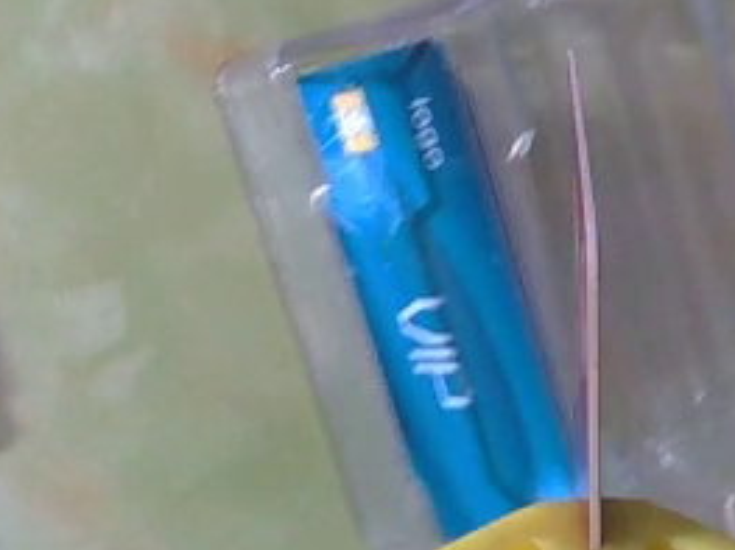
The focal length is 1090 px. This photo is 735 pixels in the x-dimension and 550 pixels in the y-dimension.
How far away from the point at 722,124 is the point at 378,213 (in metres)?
0.079

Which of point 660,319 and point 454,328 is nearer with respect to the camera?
point 454,328

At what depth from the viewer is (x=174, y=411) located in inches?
9.25

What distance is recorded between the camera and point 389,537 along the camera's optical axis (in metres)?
0.239

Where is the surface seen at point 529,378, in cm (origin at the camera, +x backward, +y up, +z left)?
(-18.7, -1.7, -2.8)

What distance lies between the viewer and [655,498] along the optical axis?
234 millimetres

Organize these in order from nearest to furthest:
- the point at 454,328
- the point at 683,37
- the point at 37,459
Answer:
the point at 454,328 → the point at 683,37 → the point at 37,459

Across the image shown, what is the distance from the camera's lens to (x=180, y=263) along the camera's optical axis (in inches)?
9.01

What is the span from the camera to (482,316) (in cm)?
18.5

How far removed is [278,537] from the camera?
24.0 cm

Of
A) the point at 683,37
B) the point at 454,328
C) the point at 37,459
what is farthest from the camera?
the point at 37,459

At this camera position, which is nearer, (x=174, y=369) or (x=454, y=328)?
(x=454, y=328)

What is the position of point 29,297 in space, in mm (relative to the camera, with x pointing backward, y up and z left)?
(-231, -3, 65)

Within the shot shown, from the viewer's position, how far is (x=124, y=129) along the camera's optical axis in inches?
8.81

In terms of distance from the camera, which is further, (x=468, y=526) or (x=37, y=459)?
(x=37, y=459)

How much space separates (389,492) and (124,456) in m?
0.054

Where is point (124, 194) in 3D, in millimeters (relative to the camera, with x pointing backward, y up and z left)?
(-226, 17, 47)

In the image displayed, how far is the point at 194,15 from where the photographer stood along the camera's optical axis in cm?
21.9

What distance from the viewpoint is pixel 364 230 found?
19.5 cm

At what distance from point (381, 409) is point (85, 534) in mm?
64

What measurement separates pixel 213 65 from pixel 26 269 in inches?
2.13

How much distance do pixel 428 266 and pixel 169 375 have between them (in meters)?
0.071

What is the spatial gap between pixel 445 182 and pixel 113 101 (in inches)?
3.07
